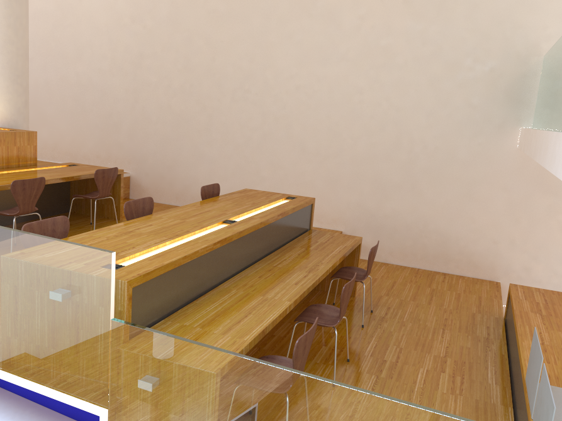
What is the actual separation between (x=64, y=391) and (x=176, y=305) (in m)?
0.73

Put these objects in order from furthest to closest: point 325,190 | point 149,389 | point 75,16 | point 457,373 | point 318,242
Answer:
1. point 75,16
2. point 325,190
3. point 318,242
4. point 457,373
5. point 149,389

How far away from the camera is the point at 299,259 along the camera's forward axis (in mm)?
4433

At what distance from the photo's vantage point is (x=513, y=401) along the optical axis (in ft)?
12.3

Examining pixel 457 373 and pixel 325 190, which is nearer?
pixel 457 373

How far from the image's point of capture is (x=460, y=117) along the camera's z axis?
6354 millimetres

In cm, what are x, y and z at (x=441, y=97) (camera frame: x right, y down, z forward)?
(183, -129, 639)

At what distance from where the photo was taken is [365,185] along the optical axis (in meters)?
6.84

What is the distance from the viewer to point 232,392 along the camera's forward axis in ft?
7.64

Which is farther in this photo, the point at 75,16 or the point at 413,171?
the point at 75,16

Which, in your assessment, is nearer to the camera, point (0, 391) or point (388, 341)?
point (0, 391)

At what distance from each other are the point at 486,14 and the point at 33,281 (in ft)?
17.8

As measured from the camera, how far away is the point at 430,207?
6613 mm

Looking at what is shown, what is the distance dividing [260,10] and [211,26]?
71cm

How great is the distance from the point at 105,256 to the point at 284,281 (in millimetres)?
1598

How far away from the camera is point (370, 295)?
5.59m

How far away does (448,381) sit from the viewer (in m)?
3.89

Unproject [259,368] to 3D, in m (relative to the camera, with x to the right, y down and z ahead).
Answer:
(-0.09, 0.64, 2.26)

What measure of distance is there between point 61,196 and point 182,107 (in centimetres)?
199

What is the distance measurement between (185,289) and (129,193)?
5088 mm

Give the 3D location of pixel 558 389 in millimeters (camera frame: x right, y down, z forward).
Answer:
(1571, 1017, 3164)

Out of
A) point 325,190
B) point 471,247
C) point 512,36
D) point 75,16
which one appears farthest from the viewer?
point 75,16

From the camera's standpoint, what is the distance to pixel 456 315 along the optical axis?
206 inches
